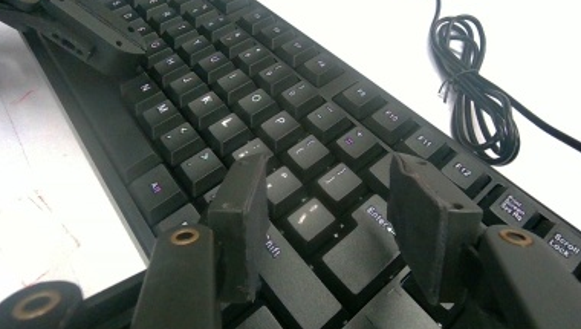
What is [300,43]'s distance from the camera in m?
0.18

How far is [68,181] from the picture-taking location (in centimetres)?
15.9

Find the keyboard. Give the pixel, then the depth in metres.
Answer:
(228, 94), 0.160 metres

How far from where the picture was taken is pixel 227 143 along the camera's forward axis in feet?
0.47

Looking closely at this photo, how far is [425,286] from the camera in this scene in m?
0.08

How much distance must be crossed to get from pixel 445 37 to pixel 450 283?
0.18 metres

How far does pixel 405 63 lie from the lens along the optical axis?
204 millimetres

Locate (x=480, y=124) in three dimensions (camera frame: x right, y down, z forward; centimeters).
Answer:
(9.6, -2.0, 16.5)

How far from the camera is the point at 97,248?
140 millimetres

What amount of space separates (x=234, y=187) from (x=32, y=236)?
118mm

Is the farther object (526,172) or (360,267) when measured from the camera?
(526,172)

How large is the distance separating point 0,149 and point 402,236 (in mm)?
197

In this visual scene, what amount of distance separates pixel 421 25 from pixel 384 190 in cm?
15.5

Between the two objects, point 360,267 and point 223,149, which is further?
point 223,149

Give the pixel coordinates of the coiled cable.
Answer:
(471, 100)

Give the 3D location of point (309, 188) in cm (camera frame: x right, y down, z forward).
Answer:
(0.8, 1.0, 13.3)

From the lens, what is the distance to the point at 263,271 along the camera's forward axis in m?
0.11

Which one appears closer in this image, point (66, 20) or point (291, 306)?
point (291, 306)

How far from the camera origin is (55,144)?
17.2 centimetres
